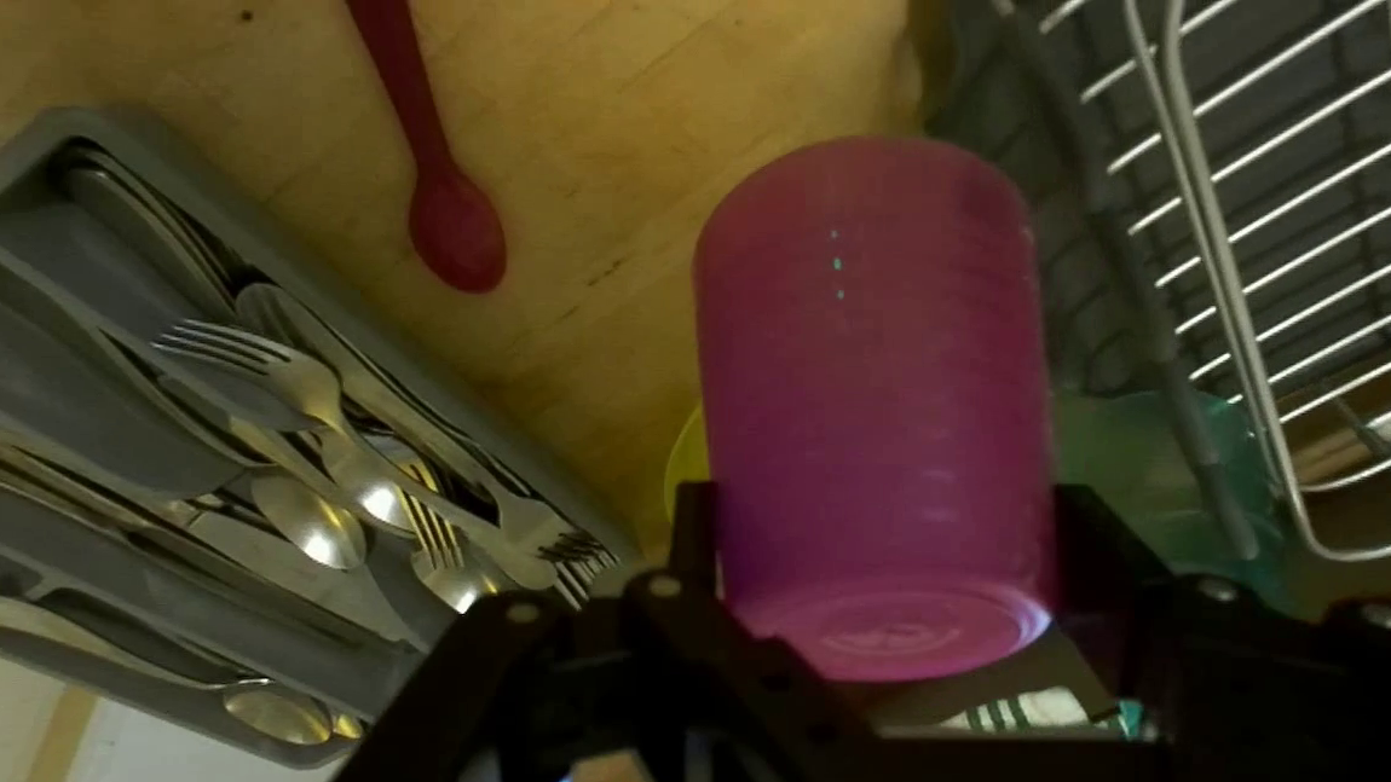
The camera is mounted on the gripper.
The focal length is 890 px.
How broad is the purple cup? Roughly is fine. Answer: ~0.06 metres
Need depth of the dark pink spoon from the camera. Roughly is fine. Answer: ~0.33 metres
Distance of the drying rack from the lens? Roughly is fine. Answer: ~0.23 metres
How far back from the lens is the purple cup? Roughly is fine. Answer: ~0.14 metres
